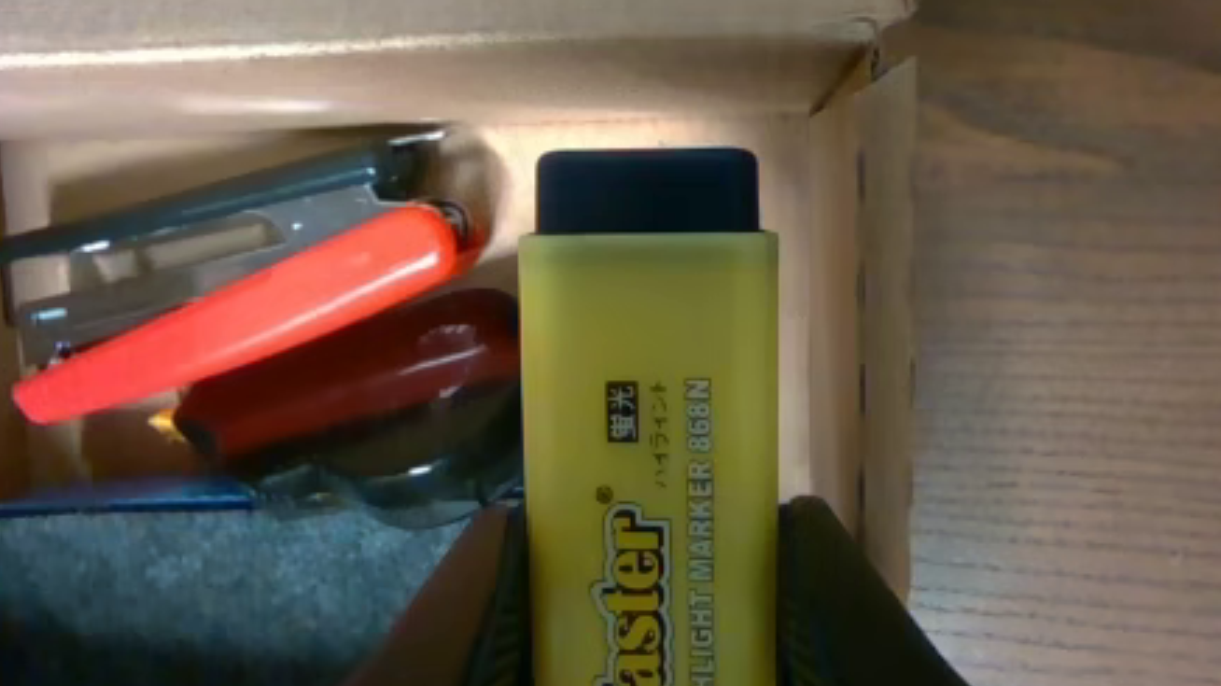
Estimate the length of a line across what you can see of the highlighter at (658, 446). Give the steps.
Actual size: about 2.3 cm
Opposite edges: (525, 446), (777, 446)
Size in pixels = 777 - 525 = 252 px
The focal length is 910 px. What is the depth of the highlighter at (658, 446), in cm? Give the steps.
Distance = focal length * actual size / size in pixels = 910 * 2.3 / 252 = 8.3 cm
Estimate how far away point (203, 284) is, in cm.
18.4
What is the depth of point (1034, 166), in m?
0.183
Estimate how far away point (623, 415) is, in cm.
8.2
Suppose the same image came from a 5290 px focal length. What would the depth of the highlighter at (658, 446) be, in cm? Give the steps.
Distance = focal length * actual size / size in pixels = 5290 * 2.3 / 252 = 48.3 cm
